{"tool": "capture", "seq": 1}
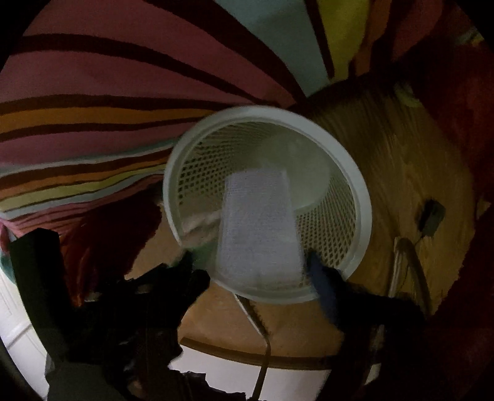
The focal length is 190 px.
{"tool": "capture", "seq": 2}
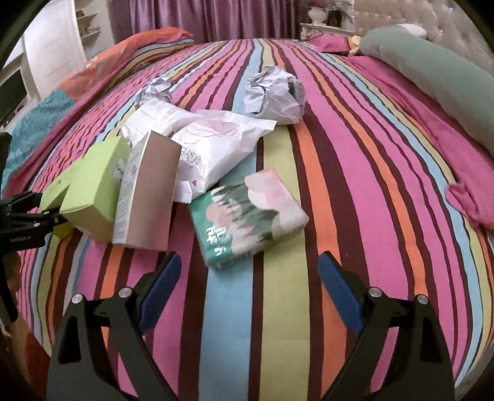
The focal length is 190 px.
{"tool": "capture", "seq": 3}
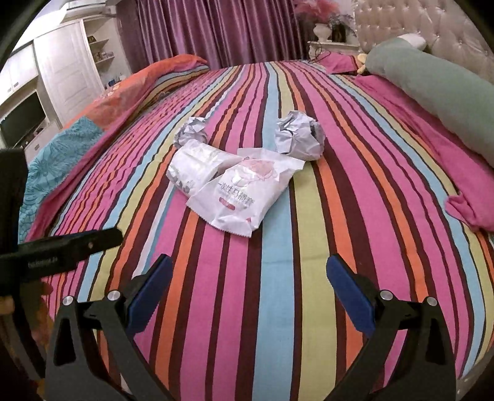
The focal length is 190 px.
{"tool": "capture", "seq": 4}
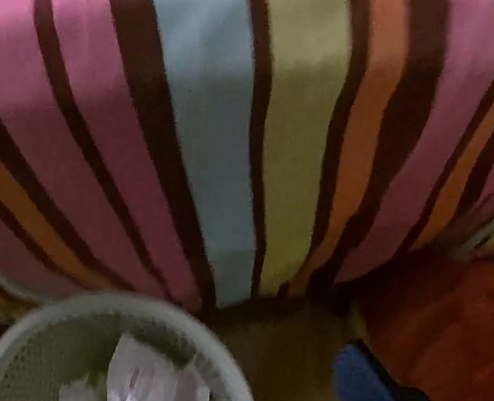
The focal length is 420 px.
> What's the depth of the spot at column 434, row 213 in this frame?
27.2 cm
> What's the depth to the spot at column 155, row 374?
42.0 cm
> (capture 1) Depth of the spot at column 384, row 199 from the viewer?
33.6 cm
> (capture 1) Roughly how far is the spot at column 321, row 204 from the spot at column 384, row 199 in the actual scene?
14.8 cm
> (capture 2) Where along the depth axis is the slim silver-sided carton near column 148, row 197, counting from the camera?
11.0 cm
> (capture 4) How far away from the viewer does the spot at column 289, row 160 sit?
20.2 cm
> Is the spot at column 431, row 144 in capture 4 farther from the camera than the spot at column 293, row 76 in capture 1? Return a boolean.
True
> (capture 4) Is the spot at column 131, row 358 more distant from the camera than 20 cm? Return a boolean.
True
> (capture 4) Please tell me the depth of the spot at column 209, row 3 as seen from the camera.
13.3 cm
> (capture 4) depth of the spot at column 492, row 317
19.7 cm
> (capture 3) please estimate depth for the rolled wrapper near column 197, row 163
24.2 cm
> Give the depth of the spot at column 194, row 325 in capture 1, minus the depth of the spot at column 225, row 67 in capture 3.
-116.0 cm
